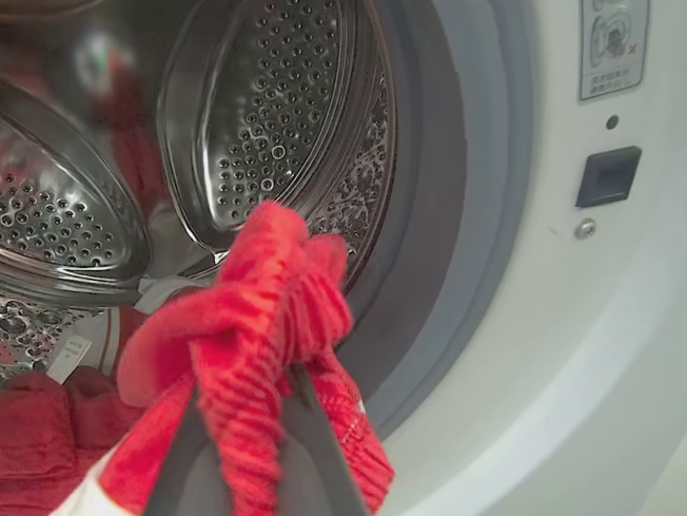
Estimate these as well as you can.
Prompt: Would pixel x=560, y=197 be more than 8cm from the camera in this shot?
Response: yep

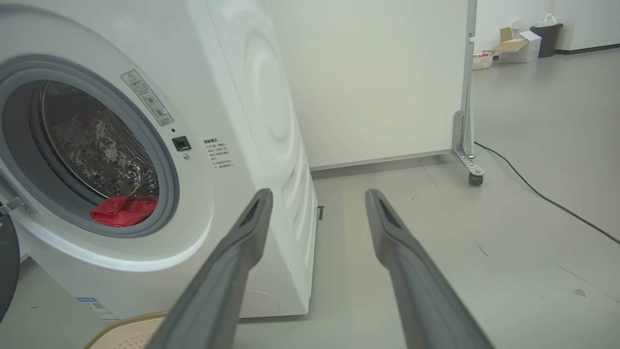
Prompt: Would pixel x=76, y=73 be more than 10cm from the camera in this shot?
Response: yep

